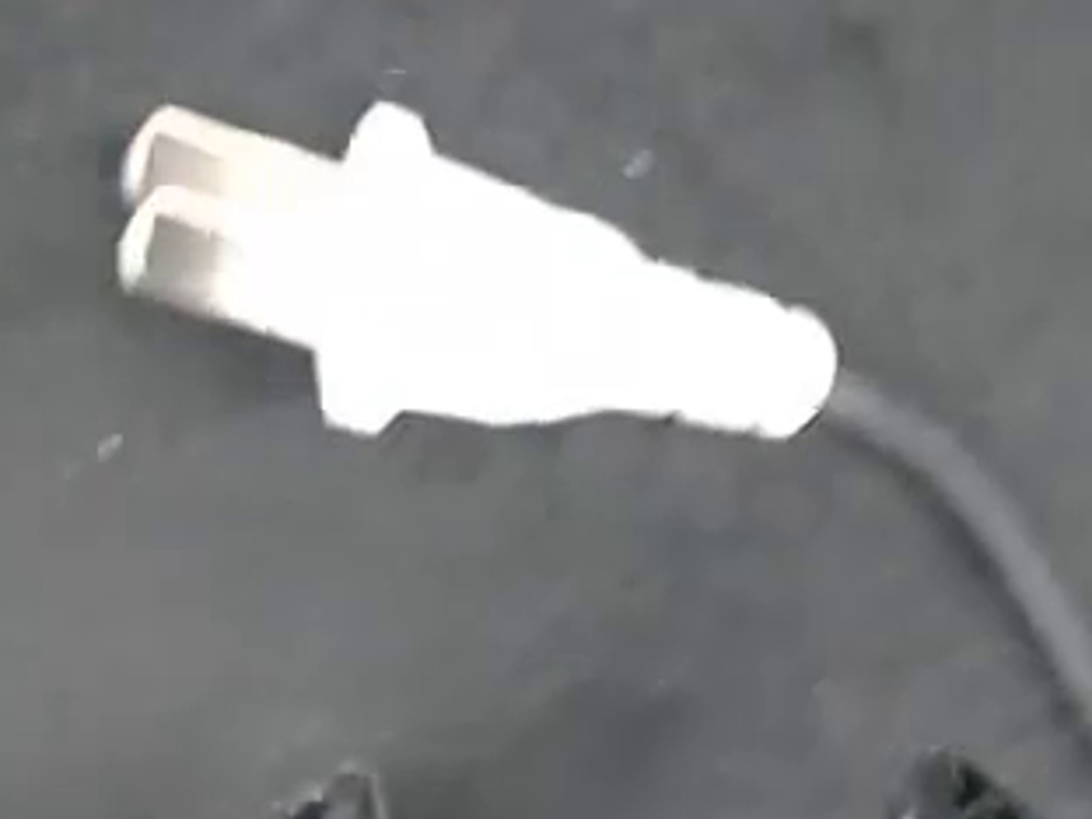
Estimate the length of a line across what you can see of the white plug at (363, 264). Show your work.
Actual size: about 4.8 cm
Edge pixels: (129, 148), (671, 418)
Size in pixels = sqrt((671 - 129)^2 + (418 - 148)^2) = 606 px
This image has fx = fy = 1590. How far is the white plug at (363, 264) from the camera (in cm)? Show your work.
Distance = focal length * actual size / size in pixels = 1590 * 4.8 / 606 = 12.6 cm
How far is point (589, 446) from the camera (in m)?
0.13
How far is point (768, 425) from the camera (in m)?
0.13
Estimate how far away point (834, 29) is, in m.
0.12
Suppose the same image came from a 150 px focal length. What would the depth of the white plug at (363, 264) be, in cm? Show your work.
Distance = focal length * actual size / size in pixels = 150 * 4.8 / 606 = 1.2 cm
